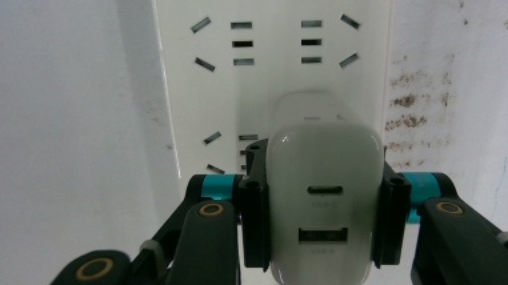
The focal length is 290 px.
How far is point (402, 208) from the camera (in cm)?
7.9
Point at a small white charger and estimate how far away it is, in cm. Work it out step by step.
Position in the image: (324, 148)
Endpoints: (270, 191), (378, 191)
Size in pixels = 378 − 270 = 108 px
Actual size ≈ 2.9 cm
Distance = focal length × actual size ÷ size in pixels = 290 × 2.9 ÷ 108 = 7.8 cm
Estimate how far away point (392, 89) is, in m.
0.14
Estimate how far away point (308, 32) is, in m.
0.10
